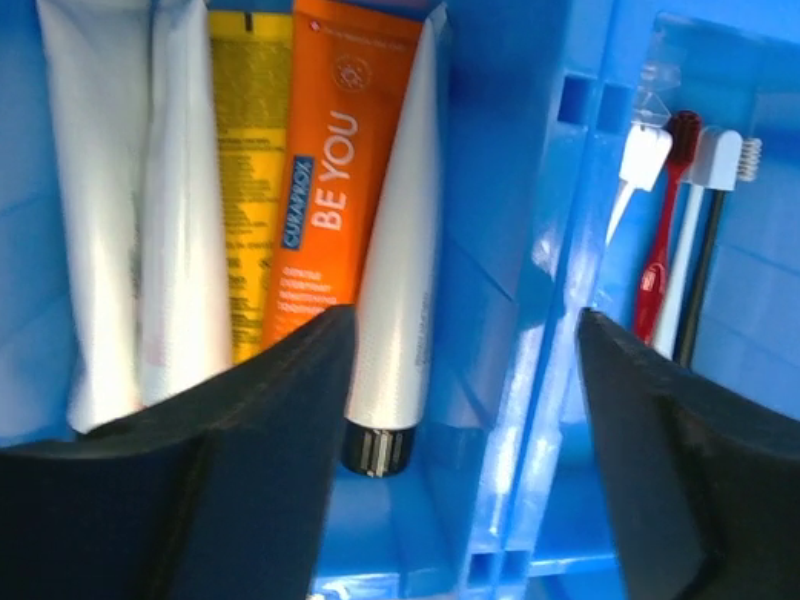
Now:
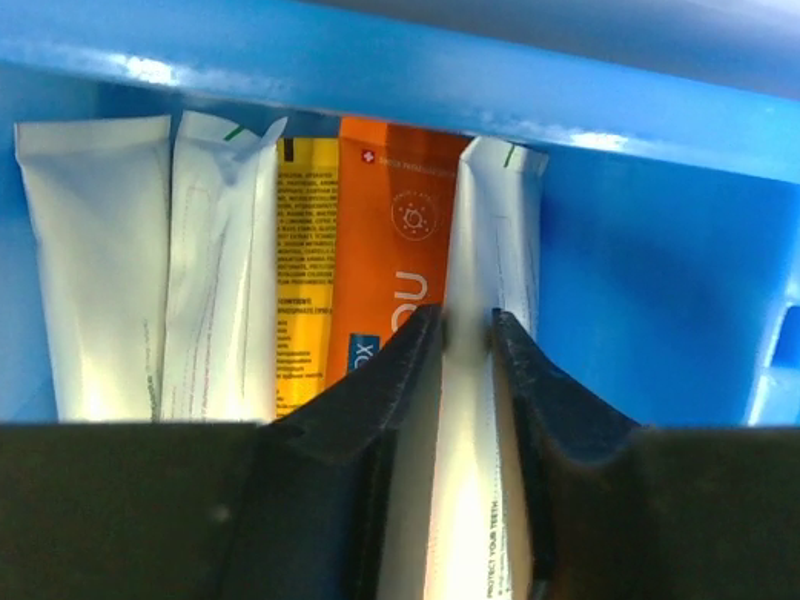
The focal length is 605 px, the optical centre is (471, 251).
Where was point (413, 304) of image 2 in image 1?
[344, 137]
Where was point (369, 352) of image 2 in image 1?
[308, 173]
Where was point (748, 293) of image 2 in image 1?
[545, 74]
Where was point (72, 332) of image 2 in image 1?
[80, 139]
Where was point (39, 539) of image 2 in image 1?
on the gripper
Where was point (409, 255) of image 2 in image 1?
[344, 103]
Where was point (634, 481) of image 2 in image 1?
on the gripper
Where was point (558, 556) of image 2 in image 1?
on the gripper
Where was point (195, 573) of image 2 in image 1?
on the gripper
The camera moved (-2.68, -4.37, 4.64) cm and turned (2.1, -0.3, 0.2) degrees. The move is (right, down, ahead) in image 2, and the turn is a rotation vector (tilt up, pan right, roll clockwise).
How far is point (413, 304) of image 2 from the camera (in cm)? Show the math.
Match in image 1: (344, 137)
Lens distortion: small
Without the rotation = (344, 137) rotated by (-2.1, 0.3, -0.2) degrees = (348, 160)
Disparity in y = 160 - 304 = -144 px
Pixels from centre = 160 - 251 = -91 px
Depth = (focal length * move down - pixels from centre * move ahead) / disparity = (605 * (-4.37) - (-91) * 4.64) / (-144) = (-2643.85 - (-422.24)) / (-144) = -2221.61 / (-144) = 15.4 cm
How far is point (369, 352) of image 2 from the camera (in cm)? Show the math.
Match in image 1: (308, 173)
Lens distortion: small
Without the rotation = (308, 173) rotated by (-2.1, 0.3, -0.2) degrees = (312, 196)
Disparity in y = 196 - 352 = -156 px
Pixels from centre = 196 - 251 = -55 px
Depth = (focal length * move down - pixels from centre * move ahead) / disparity = (605 * (-4.37) - (-55) * 4.64) / (-156) = (-2643.85 - (-255.2)) / (-156) = -2388.65 / (-156) = 15.3 cm
